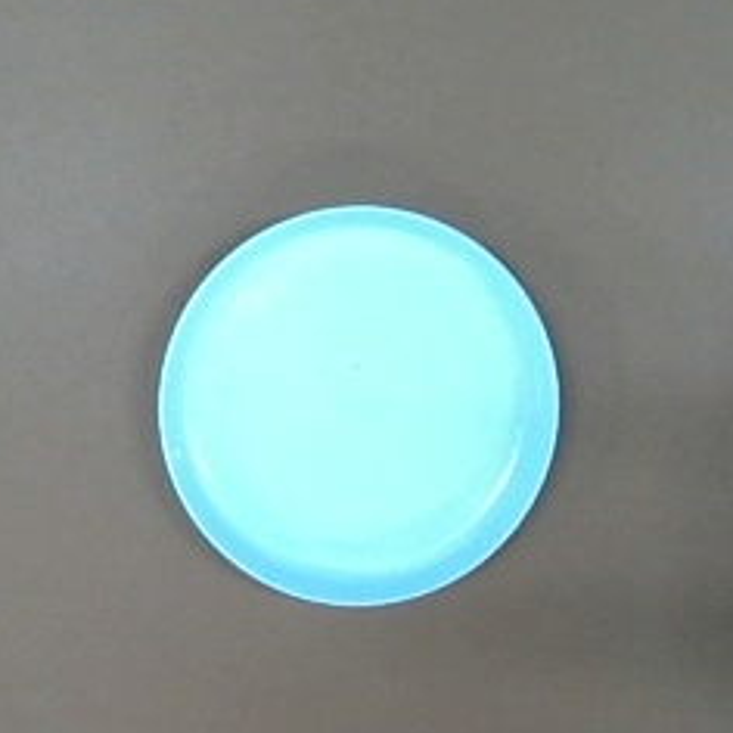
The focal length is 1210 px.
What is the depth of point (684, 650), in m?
0.60
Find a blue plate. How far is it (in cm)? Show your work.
Position in the image: (358, 371)
Edge pixels: (159, 405), (557, 405)
Apparent size = 557 - 159 = 398 px
Actual size ~ 18.5 cm
Depth = focal length * actual size / apparent size = 1210 * 18.5 / 398 = 56.2 cm
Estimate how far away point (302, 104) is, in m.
0.55
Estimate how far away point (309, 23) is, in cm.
54.0
